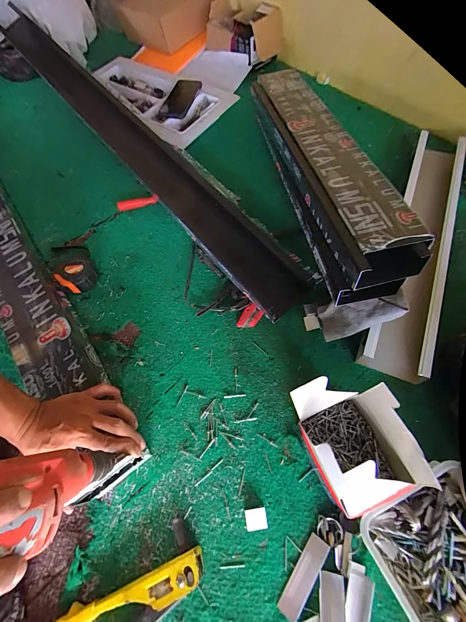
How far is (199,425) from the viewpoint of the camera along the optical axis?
46.4cm

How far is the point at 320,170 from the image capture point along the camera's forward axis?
1.646 ft

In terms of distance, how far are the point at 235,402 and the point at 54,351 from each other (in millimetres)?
316

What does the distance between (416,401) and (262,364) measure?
25.9 cm

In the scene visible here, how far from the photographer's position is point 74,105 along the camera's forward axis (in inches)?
29.08

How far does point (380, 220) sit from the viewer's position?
0.427 meters

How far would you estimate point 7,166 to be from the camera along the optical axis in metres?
0.826

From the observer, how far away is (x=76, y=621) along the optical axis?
35.3 centimetres

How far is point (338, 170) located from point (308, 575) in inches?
24.27

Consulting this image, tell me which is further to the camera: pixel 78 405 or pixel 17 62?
pixel 17 62

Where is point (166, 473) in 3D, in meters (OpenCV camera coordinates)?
(-0.103, 0.252, 0.438)

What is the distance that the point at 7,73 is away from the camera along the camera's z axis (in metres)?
0.900

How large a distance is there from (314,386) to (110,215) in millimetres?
599

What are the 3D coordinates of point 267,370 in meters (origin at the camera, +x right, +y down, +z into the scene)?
(0.061, 0.104, 0.498)

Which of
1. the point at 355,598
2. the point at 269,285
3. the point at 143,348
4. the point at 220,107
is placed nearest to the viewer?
the point at 355,598

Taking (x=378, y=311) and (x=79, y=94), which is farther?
(x=79, y=94)

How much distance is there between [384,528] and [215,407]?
28.0cm

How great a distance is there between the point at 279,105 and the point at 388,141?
11.64 inches

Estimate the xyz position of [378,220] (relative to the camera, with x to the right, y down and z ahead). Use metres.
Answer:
(0.221, -0.138, 0.429)

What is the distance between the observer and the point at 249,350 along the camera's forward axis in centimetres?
51.6

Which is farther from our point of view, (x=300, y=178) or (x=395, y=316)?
(x=300, y=178)

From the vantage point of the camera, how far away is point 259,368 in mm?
500

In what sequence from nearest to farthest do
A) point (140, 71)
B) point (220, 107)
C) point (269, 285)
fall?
point (269, 285)
point (220, 107)
point (140, 71)
